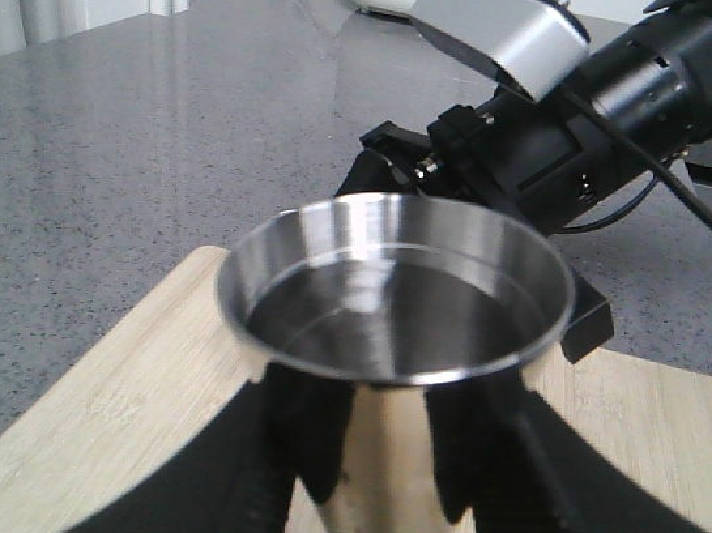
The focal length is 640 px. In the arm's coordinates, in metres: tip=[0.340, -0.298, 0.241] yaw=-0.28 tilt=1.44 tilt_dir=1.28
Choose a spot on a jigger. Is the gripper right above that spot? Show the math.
Jigger: pixel (371, 305)
Where the gripper would land: (386, 393)
Gap right in the picture ~ -0.005 m
Gap up in the picture ~ 0.000 m
Picture right, in the arm's axes = (cos(yaw), sin(yaw)) = (cos(-0.28), sin(-0.28)) = (0.961, -0.276)
Picture up, in the arm's axes = (-sin(yaw), cos(yaw)) = (0.276, 0.961)
Move = gap right * picture right + gap up * picture up = -0.005 * (0.961, -0.276) + 0.000 * (0.276, 0.961) = (-0.005, 0.001) m
Goal = tip + move = (0.340, -0.298) + (-0.005, 0.001) = (0.335, -0.297) m
Length of the move = sqrt((-0.005)**2 + 0.001**2) = 0.005 m
Lined up (within 0.02 m)? 0.005 < 0.02, so yes
